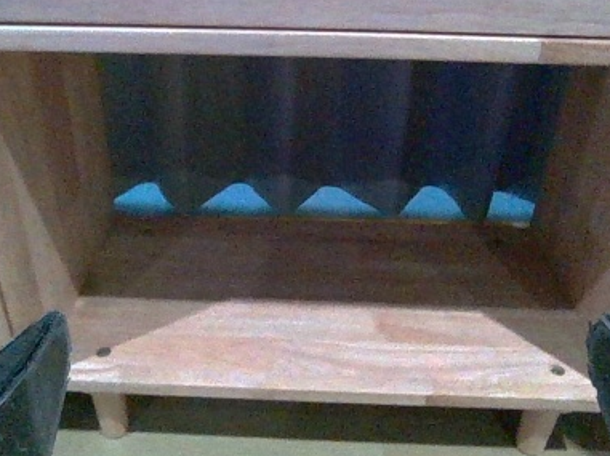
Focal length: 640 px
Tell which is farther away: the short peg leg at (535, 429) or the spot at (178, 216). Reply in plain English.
That's the spot at (178, 216).
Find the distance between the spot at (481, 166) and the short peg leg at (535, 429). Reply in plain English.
My estimate is 313 mm.
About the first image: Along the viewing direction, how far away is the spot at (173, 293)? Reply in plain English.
Roughly 718 mm from the viewpoint.
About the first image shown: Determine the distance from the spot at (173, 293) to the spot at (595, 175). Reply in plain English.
Roughly 461 mm.
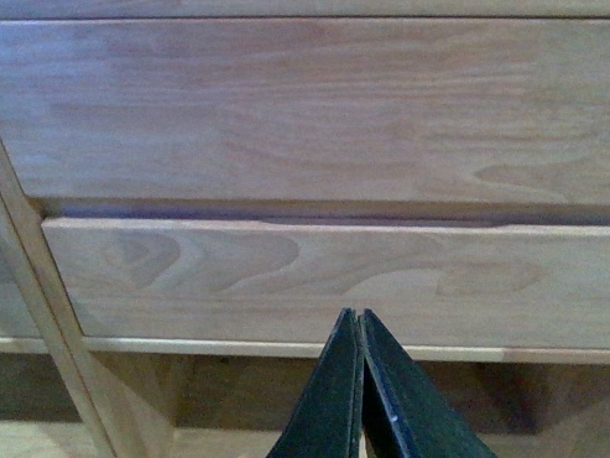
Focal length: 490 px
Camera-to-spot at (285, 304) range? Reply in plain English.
The camera is 438 mm from the spot at (285, 304).
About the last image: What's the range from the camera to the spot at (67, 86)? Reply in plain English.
323 mm, roughly.
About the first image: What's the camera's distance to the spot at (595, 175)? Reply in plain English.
Its depth is about 641 mm.
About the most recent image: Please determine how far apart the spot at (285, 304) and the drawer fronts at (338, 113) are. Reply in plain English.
It's about 188 mm.
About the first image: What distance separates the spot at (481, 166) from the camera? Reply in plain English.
Roughly 808 mm from the viewpoint.
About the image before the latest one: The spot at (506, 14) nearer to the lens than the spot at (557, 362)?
Yes.
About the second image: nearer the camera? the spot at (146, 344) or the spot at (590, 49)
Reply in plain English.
The closer one is the spot at (590, 49).
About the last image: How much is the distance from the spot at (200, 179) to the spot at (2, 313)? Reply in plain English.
About 261 mm apart.
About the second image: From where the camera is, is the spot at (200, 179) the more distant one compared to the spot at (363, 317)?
Yes.
